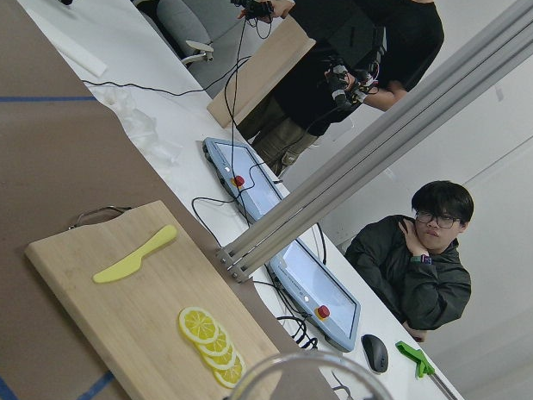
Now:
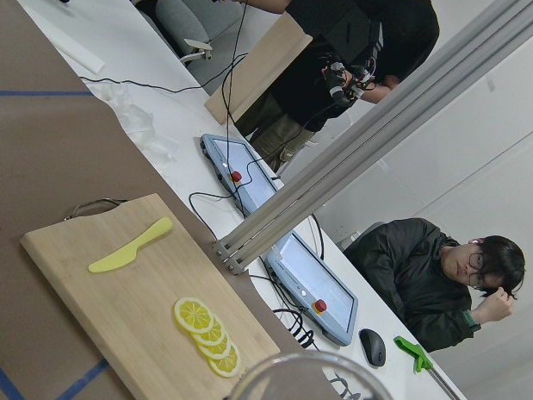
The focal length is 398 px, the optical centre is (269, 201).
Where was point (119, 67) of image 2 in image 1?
[121, 70]
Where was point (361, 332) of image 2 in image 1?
[363, 338]
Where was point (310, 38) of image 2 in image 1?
[313, 41]
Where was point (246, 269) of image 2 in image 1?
[250, 276]
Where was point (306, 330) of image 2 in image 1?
[309, 337]
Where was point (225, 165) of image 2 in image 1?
[227, 169]
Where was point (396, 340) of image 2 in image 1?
[398, 345]
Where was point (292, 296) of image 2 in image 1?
[295, 303]
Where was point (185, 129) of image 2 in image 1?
[187, 133]
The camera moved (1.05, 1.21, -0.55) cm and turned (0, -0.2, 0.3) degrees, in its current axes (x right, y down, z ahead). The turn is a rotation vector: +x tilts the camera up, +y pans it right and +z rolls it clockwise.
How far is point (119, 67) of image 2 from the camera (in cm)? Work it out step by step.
Same point in image 1: (121, 70)
Lens distortion: small
Corrected for the turn = (121, 70) rotated by (0, 0.2, -0.3) degrees = (122, 71)
Parallax in y = 71 - 67 = 4 px, too small to triangulate
Depth by eye: about 108.5 cm
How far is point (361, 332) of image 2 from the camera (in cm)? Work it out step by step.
Same point in image 1: (363, 338)
Lens distortion: small
Corrected for the turn = (363, 338) rotated by (0, 0.2, -0.3) degrees = (365, 338)
Parallax in y = 338 - 332 = 6 px, too small to triangulate
Depth by eye: about 109.2 cm
